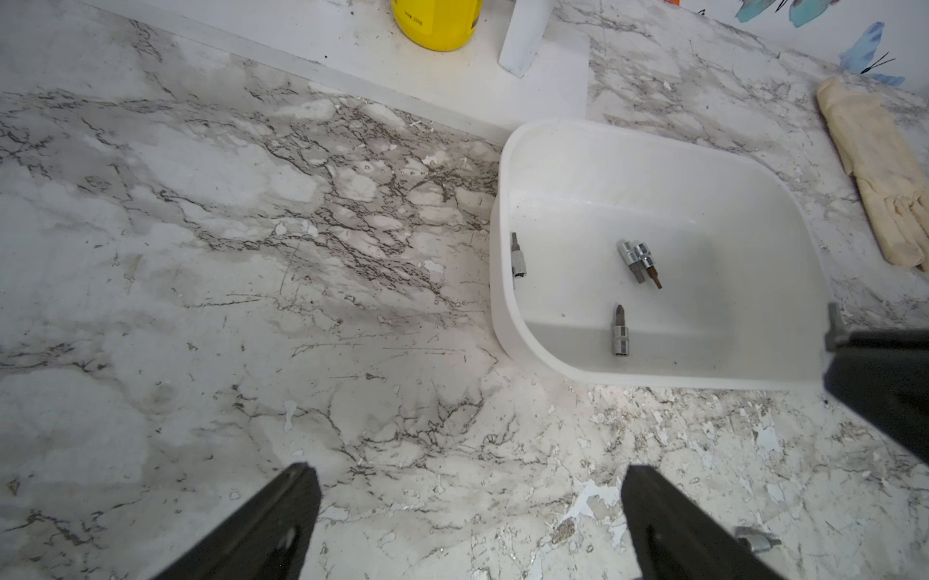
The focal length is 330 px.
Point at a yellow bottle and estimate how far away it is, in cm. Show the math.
Position in the image: (437, 22)
Edges: (398, 25), (475, 25)
Span in pixels = 475 - 398 = 77 px
Real span: about 6.2 cm
Distance from the camera = focal length * real span / span in pixels = 330 * 6.2 / 77 = 26.6 cm
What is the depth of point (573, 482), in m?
0.214
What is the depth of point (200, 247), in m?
0.203
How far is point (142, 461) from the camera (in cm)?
16.7
